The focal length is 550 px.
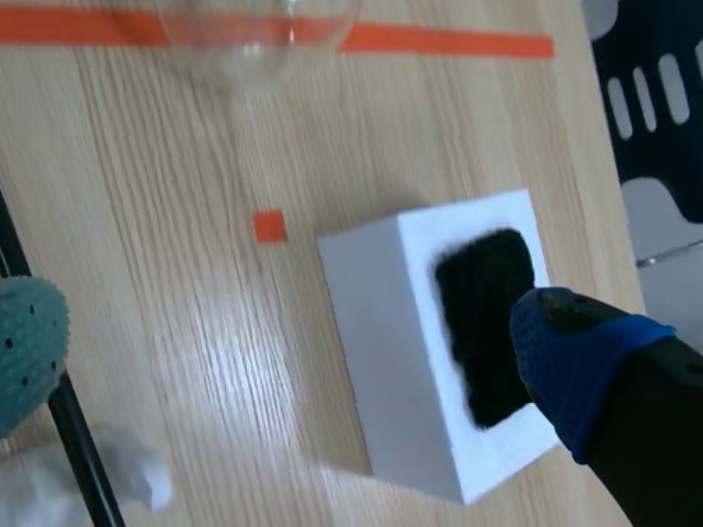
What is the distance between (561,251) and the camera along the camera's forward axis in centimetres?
47.7

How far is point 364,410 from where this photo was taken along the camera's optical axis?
1.083ft

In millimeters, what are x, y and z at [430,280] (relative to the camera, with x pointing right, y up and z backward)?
(40, -9, -279)

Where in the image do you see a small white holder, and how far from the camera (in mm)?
[42, 508], 216 mm

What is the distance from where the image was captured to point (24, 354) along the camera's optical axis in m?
0.09

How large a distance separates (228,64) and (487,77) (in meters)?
0.24

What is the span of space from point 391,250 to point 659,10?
831mm

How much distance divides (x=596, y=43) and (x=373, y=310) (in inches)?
35.23

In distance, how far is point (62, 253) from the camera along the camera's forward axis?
255mm

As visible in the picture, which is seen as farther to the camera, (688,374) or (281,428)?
(281,428)

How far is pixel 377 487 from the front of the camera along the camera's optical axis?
0.34m

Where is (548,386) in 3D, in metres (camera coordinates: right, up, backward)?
(0.036, -0.022, -0.099)

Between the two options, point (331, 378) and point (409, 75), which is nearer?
point (331, 378)

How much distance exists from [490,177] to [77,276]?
30.7cm

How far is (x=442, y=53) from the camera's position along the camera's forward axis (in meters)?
0.42

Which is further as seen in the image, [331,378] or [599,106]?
[599,106]

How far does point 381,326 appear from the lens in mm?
298

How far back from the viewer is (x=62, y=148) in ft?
0.85
